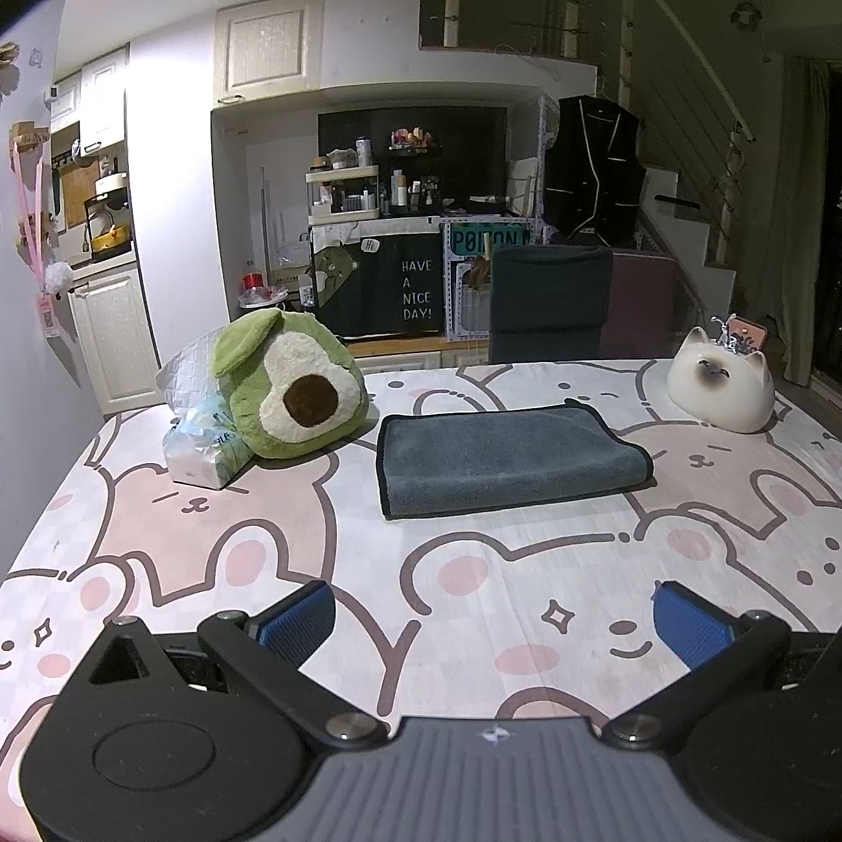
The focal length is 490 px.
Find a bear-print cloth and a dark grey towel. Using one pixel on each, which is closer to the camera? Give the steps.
Bear-print cloth: at (522, 612), depth ≈ 38.9 cm
Dark grey towel: at (461, 463), depth ≈ 53.7 cm
Comparison: 38.9 < 53.7
Answer: bear-print cloth
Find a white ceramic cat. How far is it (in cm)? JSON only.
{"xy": [723, 387], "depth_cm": 62.1}
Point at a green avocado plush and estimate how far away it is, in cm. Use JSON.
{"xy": [292, 387], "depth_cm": 52.2}
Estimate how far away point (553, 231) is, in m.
1.964
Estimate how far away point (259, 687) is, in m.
0.067
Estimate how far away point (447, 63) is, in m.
1.448
